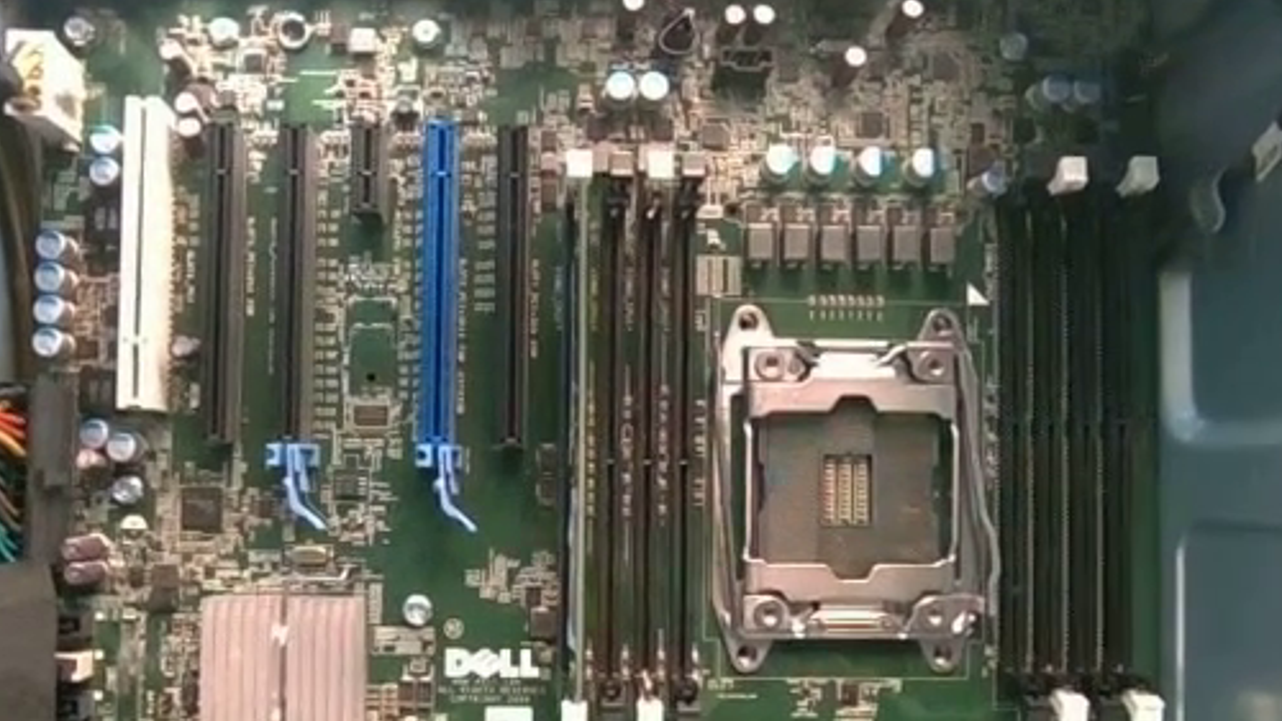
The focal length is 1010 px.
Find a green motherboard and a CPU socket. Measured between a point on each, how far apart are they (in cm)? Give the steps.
Green motherboard: at (516, 560), depth ≈ 28.6 cm
CPU socket: at (852, 519), depth ≈ 28.6 cm
Difference in the image plane ≈ 9.6 cm
Depth difference = 28.6 − 28.6 = 0.0 cm
Distance = √(difference in the image plane² + depth difference²) = √(9.6² + 0.0²) = 9.6 cm
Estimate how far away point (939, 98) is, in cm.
29.2
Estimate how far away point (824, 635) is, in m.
0.281
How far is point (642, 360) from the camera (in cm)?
28.7
